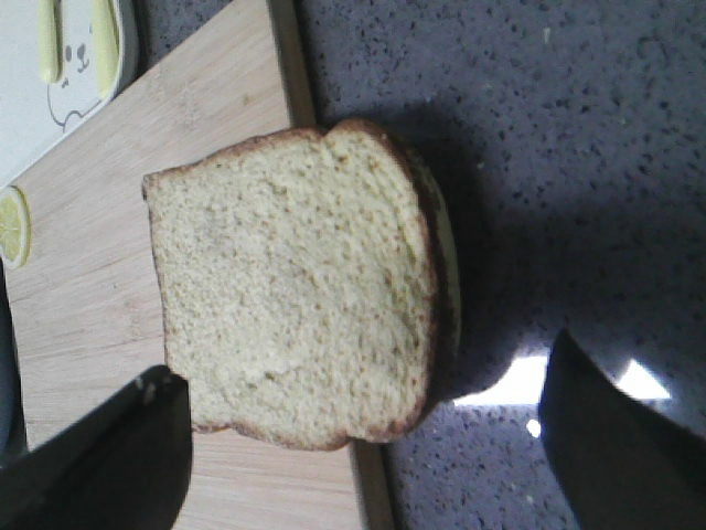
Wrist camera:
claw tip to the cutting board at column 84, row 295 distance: 272mm
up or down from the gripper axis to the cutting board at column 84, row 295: down
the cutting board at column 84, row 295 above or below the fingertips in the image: above
